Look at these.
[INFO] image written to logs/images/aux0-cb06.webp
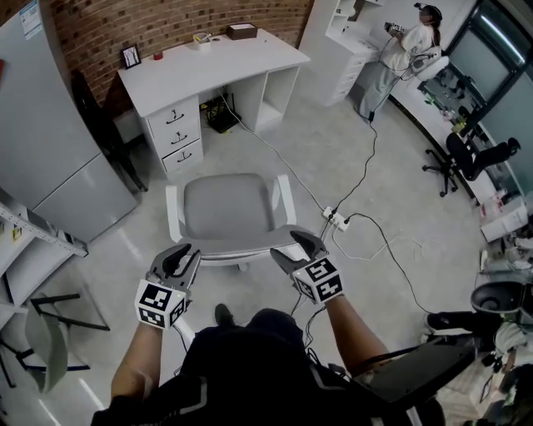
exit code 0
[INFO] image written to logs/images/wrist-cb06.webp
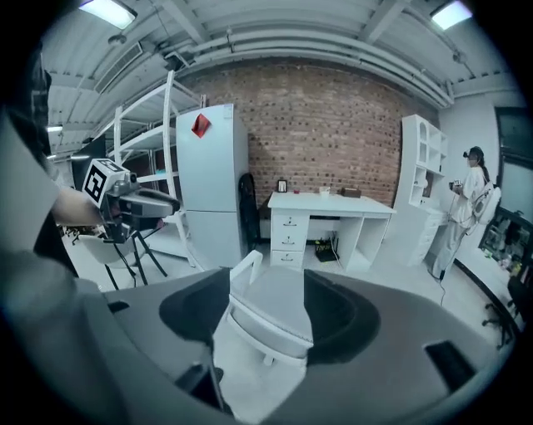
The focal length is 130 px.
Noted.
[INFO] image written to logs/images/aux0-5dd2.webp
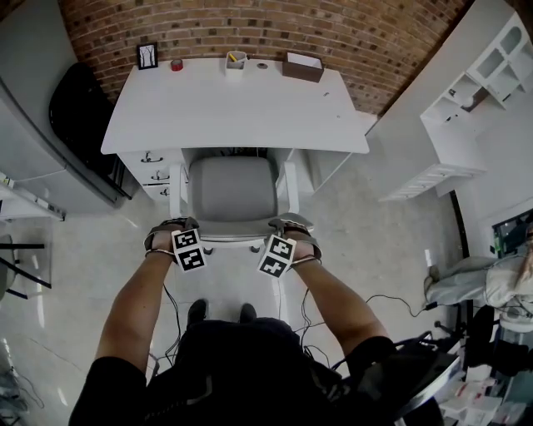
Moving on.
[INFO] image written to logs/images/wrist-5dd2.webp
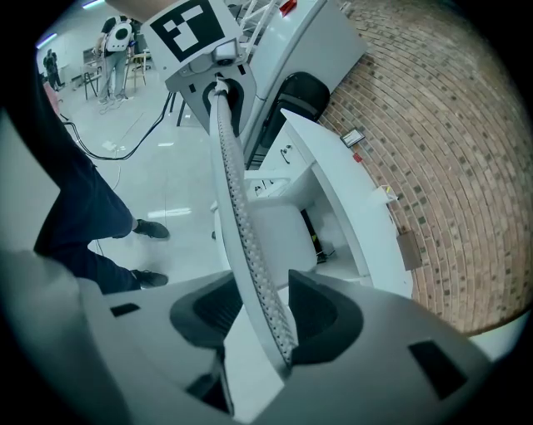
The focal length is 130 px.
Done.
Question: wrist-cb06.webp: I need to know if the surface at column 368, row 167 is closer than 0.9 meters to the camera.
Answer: Nope

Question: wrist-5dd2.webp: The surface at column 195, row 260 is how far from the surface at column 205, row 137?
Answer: 1.27 meters

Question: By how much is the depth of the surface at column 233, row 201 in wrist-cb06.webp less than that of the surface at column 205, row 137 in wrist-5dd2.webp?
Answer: 0.25 meters

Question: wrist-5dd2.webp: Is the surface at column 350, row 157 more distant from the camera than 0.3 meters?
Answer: Yep

